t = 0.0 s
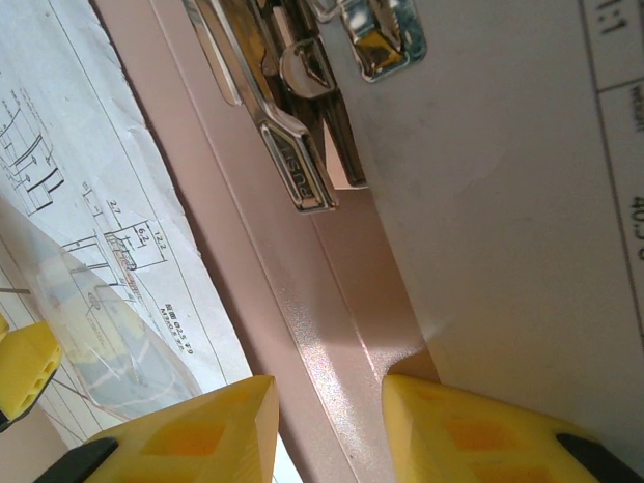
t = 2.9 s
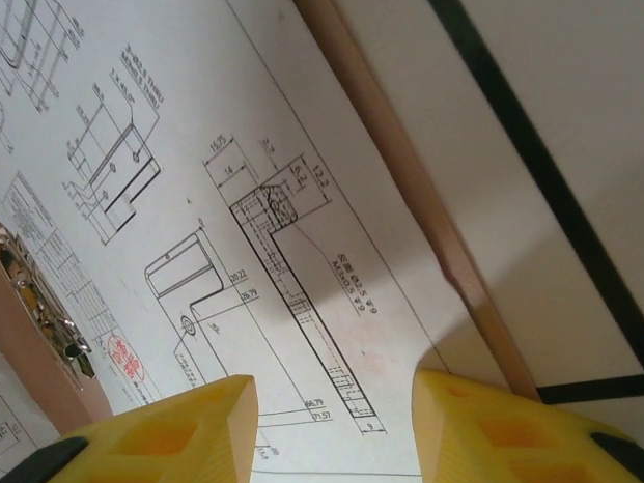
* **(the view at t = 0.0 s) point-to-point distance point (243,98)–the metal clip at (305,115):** 10 millimeters.
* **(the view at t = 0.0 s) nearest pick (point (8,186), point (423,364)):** Point (423,364).
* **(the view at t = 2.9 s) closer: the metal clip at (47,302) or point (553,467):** Point (553,467).
